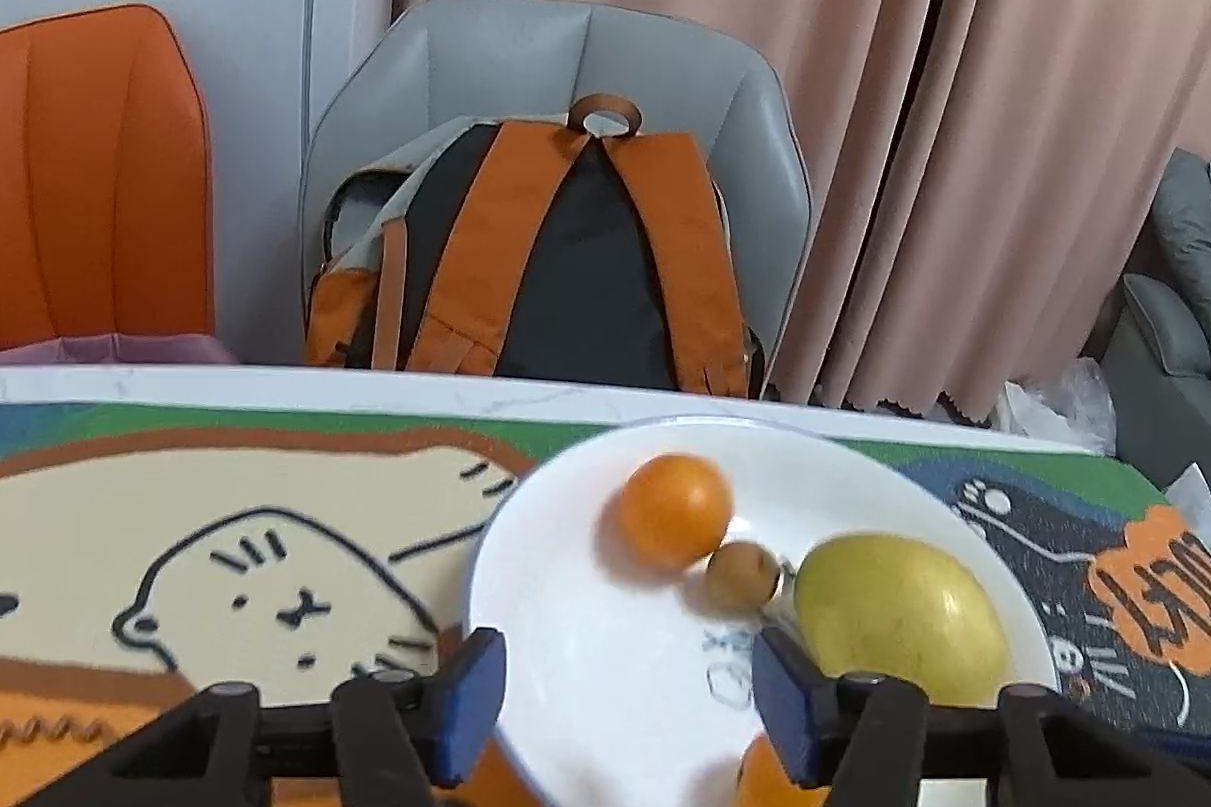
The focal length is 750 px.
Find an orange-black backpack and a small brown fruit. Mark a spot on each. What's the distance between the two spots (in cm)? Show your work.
Orange-black backpack: at (540, 259), depth ≈ 57.6 cm
Small brown fruit: at (741, 574), depth ≈ 26.8 cm
Offset in the image plane ≈ 23.3 cm
Depth offset = 57.6 − 26.8 = 30.8 cm
Total distance = √(offset in the image plane² + depth offset²) = √(23.3² + 30.8²) = 38.6 cm
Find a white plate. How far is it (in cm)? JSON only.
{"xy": [559, 600], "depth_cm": 25.2}
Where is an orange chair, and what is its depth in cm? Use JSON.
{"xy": [29, 190], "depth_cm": 61.4}
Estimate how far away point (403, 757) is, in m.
0.078
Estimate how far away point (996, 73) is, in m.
1.257
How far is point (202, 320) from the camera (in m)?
0.764
